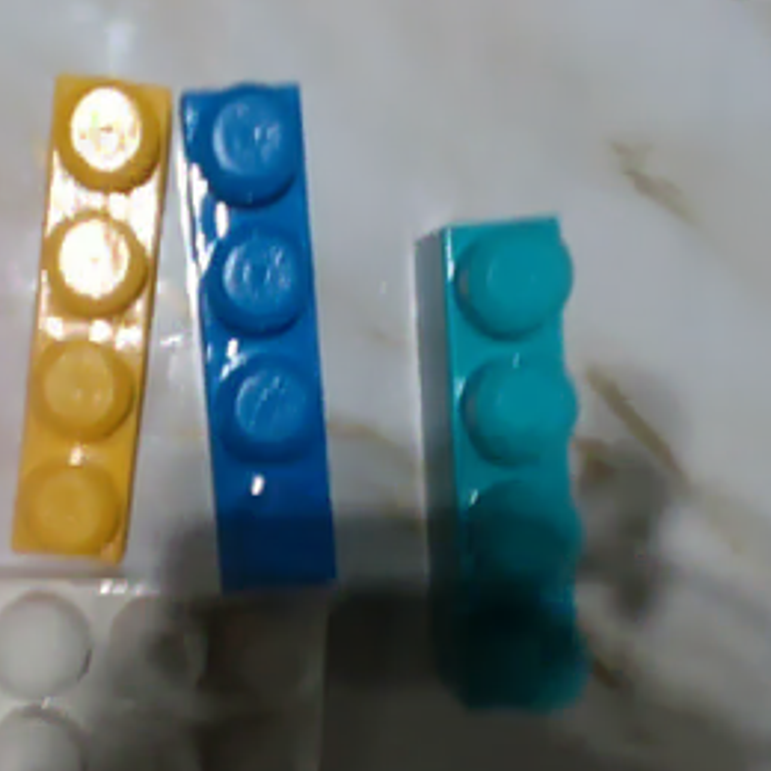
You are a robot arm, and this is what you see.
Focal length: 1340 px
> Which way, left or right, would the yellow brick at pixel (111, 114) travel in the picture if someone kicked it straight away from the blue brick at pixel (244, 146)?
left
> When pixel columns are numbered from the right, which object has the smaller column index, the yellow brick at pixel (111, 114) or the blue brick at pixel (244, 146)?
the blue brick
